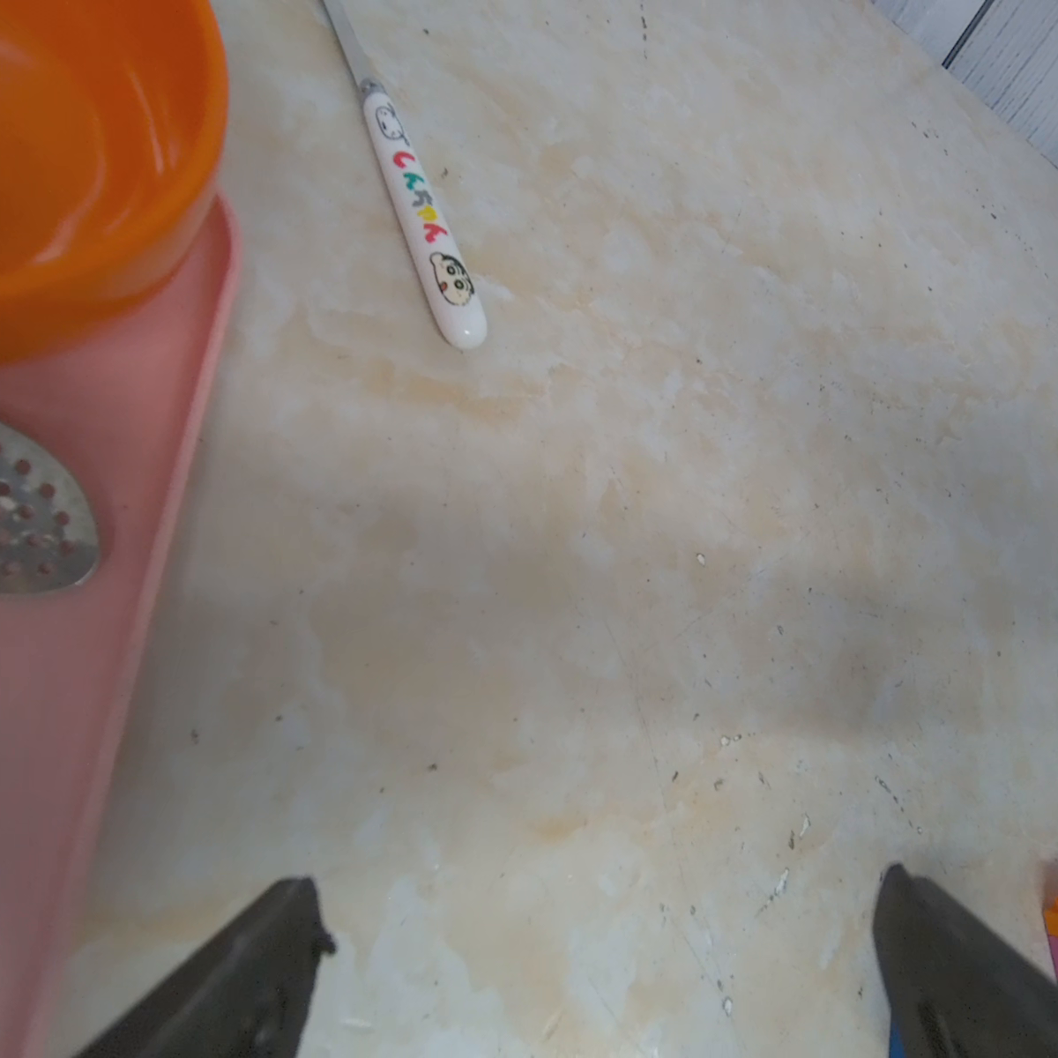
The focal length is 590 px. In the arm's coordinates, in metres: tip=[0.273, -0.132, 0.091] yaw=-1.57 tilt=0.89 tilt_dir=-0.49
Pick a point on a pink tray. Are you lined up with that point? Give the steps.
Pink tray: at (3, 677)
Spot straight below the gripper: (438, 835)
Gap right in the image ≈ -0.096 m
Gap up in the image ≈ 0.035 m
Image right, in the arm's axes = (cos(yaw), sin(yaw)) = (cos(-1.57), sin(-1.57)) = (0.001, -1.000)
Image up, in the arm's axes = (-sin(yaw), cos(yaw)) = (1.000, 0.001)
Move = gap right · image right + gap up · image up = -0.096 · (0.001, -1.000) + 0.035 · (1.000, 0.001) = (0.035, 0.096) m
New position = tip + move = (0.273, -0.132) + (0.035, 0.096) = (0.308, -0.036) m
Distance to move = √(0.035² + 0.096²) = 0.102 m
Lined up (within 0.02 m)? 0.102 ≥ 0.02, so no
